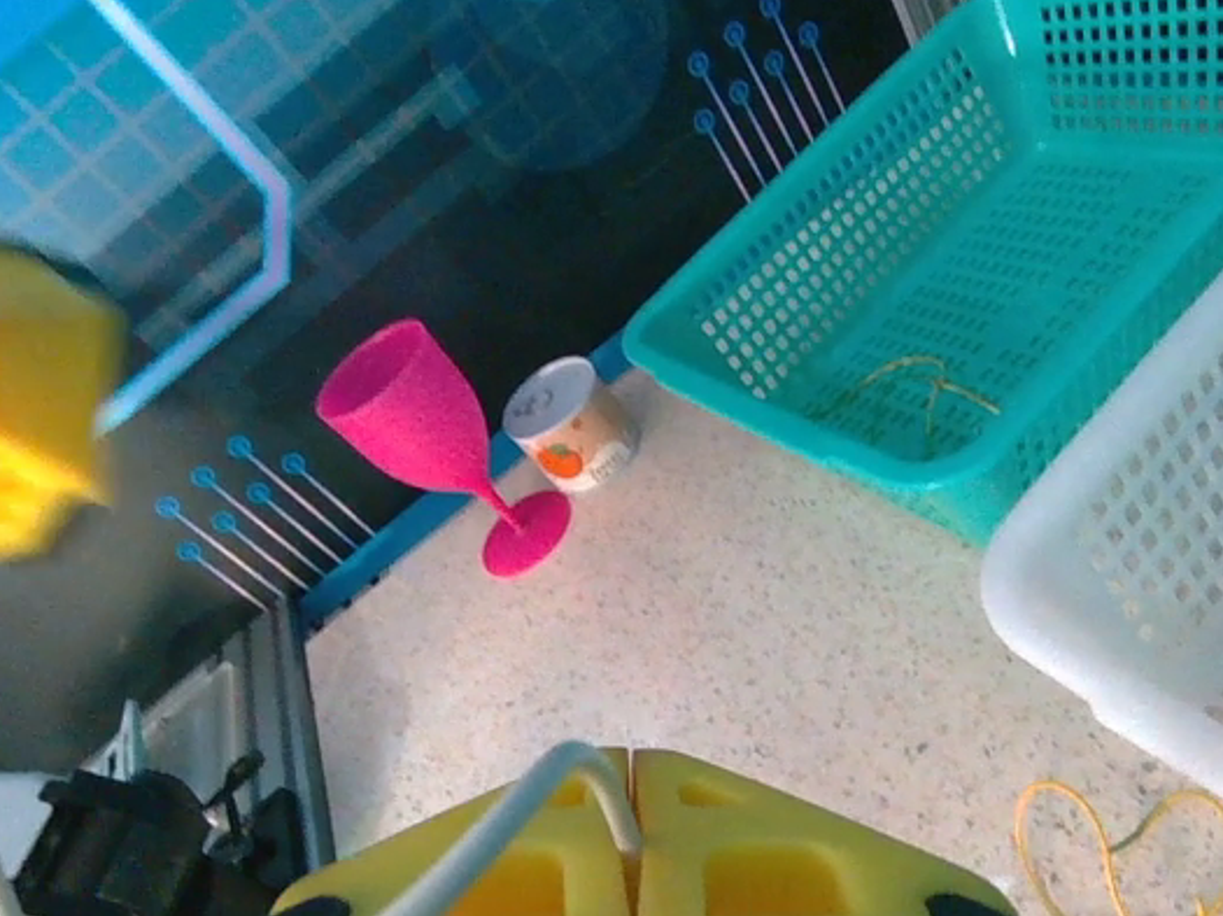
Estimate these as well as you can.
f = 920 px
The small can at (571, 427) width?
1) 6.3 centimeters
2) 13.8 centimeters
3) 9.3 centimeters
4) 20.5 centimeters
3)
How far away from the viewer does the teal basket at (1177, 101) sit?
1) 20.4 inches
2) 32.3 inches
1)
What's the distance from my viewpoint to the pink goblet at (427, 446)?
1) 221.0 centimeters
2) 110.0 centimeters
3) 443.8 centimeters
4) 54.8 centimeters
4)
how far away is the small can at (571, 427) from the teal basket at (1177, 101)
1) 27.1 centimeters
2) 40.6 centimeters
2)
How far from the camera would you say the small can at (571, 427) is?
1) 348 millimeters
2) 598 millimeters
2)
